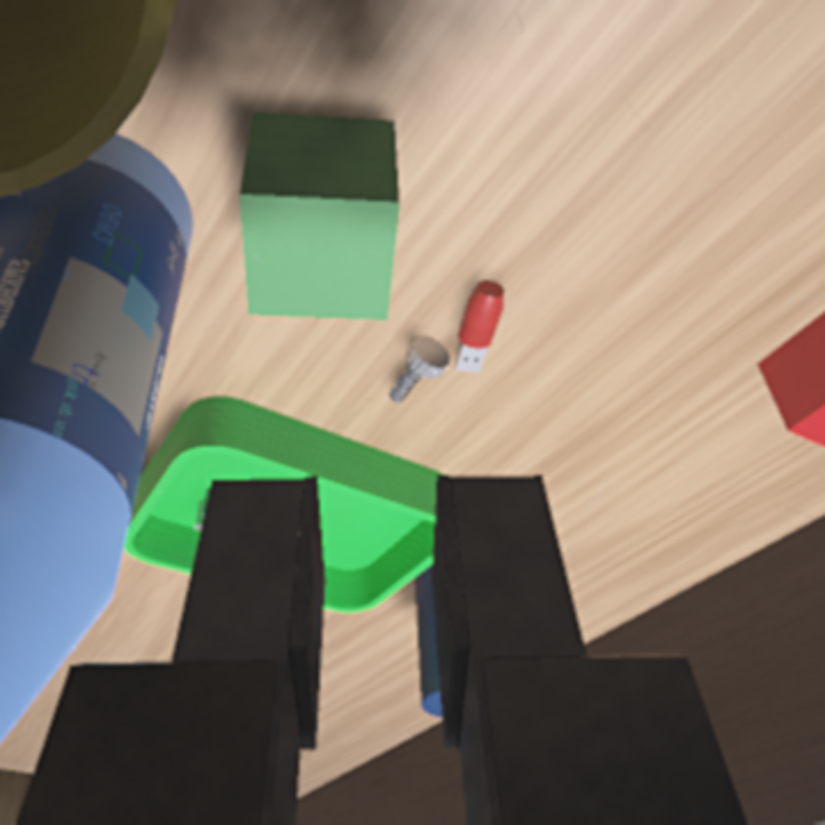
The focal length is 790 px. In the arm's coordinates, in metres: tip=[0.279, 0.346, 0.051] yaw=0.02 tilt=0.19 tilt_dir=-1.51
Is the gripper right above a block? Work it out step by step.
Block: pixel (319, 216)
Spot straight below the gripper: (369, 113)
Offset right in the picture: about -0.011 m
Offset up in the picture: about -0.005 m
Picture right, in the arm's axes = (cos(yaw), sin(yaw)) = (cos(0.02), sin(0.02)) = (1.000, 0.020)
Picture up, in the arm's axes = (-sin(yaw), cos(yaw)) = (-0.020, 1.000)
Move = offset right * picture right + offset up * picture up = -0.011 * (1.000, 0.020) + (-0.005) * (-0.020, 1.000) = (-0.011, -0.005) m
Goal = tip + move = (0.279, 0.346) + (-0.011, -0.005) = (0.268, 0.341) m
Distance to move = sqrt((-0.011)^2 + (-0.005)^2) = 0.012 m
Lined up (within 0.02 m)? 0.012 < 0.02, so yes
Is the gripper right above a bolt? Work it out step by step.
Bolt: pixel (422, 363)
Spot straight below the gripper: (369, 113)
Offset right in the picture: about 0.016 m
Offset up in the picture: about -0.078 m
Picture right, in the arm's axes = (cos(yaw), sin(yaw)) = (cos(0.02), sin(0.02)) = (1.000, 0.020)
Picture up, in the arm's axes = (-sin(yaw), cos(yaw)) = (-0.020, 1.000)
Move = offset right * picture right + offset up * picture up = 0.016 * (1.000, 0.020) + (-0.078) * (-0.020, 1.000) = (0.018, -0.078) m
Goal = tip + move = (0.279, 0.346) + (0.018, -0.078) = (0.297, 0.268) m
Distance to move = sqrt(0.018^2 + (-0.078)^2) = 0.080 m
Lined up (within 0.02 m)? 0.080 >= 0.02, so no
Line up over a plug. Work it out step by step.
Plug: pixel (480, 324)
Spot straight below the gripper: (369, 113)
Offset right in the picture: about 0.034 m
Offset up in the picture: about -0.065 m
Picture right, in the arm's axes = (cos(yaw), sin(yaw)) = (cos(0.02), sin(0.02)) = (1.000, 0.020)
Picture up, in the arm's axes = (-sin(yaw), cos(yaw)) = (-0.020, 1.000)
Move = offset right * picture right + offset up * picture up = 0.034 * (1.000, 0.020) + (-0.065) * (-0.020, 1.000) = (0.035, -0.064) m
Goal = tip + move = (0.279, 0.346) + (0.035, -0.064) = (0.314, 0.282) m
Distance to move = sqrt(0.035^2 + (-0.064)^2) = 0.073 m
Already lined up (within 0.02 m)? 0.073 >= 0.02, so no
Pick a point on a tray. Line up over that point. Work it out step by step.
Tray: pixel (296, 448)
Spot straight below the gripper: (369, 113)
Offset right in the picture: about -0.028 m
Offset up in the picture: about -0.120 m
Picture right, in the arm's axes = (cos(yaw), sin(yaw)) = (cos(0.02), sin(0.02)) = (1.000, 0.020)
Picture up, in the arm's axes = (-sin(yaw), cos(yaw)) = (-0.020, 1.000)
Move = offset right * picture right + offset up * picture up = -0.028 * (1.000, 0.020) + (-0.120) * (-0.020, 1.000) = (-0.026, -0.121) m
Goal = tip + move = (0.279, 0.346) + (-0.026, -0.121) = (0.253, 0.225) m
Distance to move = sqrt((-0.026)^2 + (-0.121)^2) = 0.124 m
Already lined up (within 0.02 m)? 0.124 >= 0.02, so no
